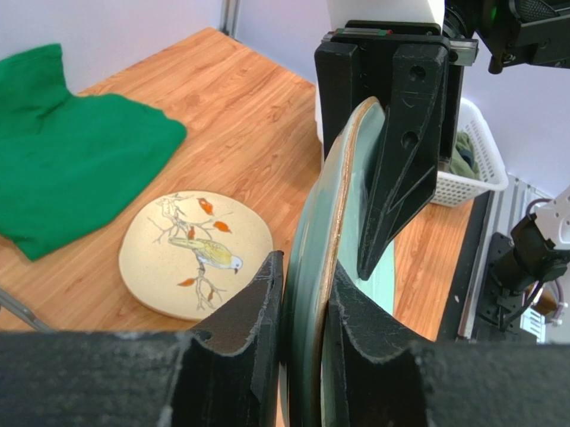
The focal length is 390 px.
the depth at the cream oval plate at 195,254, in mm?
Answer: Depth: 531 millimetres.
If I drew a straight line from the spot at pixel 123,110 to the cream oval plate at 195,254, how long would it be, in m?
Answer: Close to 0.278 metres.
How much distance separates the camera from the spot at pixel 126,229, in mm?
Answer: 513 millimetres or so.
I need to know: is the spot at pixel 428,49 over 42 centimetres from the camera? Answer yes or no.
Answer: no
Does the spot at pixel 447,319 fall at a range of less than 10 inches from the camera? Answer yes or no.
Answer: no
